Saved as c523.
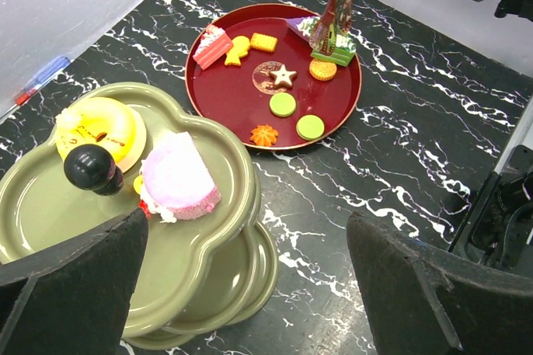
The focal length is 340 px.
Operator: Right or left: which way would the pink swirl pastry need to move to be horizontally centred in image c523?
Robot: right
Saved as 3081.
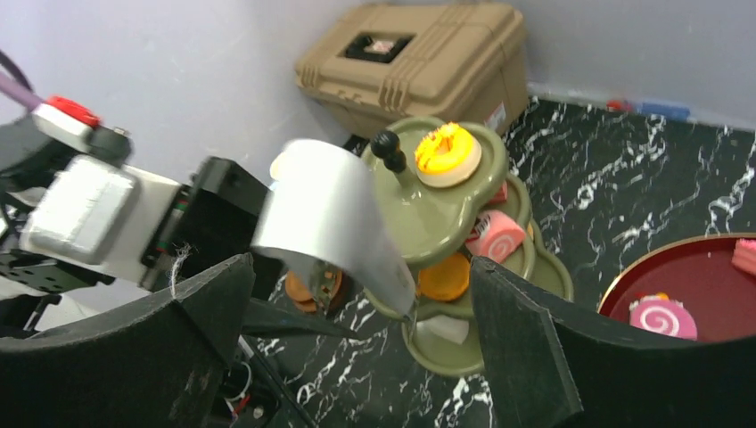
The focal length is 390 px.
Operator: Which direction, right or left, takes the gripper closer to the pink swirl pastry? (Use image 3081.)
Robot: right
